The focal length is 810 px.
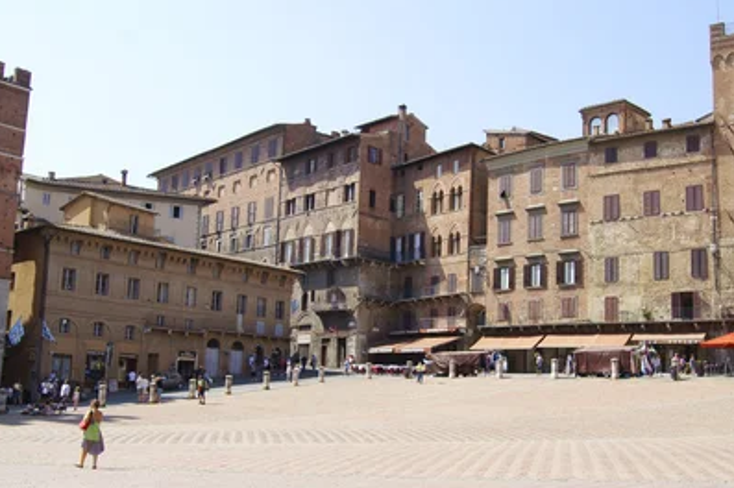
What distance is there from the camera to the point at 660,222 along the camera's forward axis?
49.3 metres

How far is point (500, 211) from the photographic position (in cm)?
5669

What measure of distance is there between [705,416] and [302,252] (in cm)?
4461

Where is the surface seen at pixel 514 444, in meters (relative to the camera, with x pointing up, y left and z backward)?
(-4.99, -3.68, -19.75)

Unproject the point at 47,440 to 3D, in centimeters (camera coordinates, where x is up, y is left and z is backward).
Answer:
(-566, 918, -2331)

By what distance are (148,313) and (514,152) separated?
26.7 metres

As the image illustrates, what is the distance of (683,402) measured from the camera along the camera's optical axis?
28317 mm

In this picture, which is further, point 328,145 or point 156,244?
point 328,145

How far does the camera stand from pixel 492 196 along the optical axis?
189ft

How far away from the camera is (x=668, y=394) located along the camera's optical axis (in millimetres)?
30920

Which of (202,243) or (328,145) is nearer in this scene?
(328,145)

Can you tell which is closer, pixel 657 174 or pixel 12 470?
pixel 12 470

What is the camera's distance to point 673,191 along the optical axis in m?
49.1

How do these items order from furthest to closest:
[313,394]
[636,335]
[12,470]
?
[636,335]
[313,394]
[12,470]

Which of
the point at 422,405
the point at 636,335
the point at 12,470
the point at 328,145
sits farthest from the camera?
the point at 328,145

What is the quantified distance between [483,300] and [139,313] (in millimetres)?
23127

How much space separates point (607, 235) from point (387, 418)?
28.4m

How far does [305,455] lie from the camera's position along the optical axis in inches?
721

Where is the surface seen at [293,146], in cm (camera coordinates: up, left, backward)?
(832, 633, -7017)

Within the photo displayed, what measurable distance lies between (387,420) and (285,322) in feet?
101

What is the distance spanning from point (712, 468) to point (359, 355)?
45.5 meters

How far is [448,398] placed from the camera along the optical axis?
33.9 meters

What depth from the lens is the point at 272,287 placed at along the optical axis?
187ft
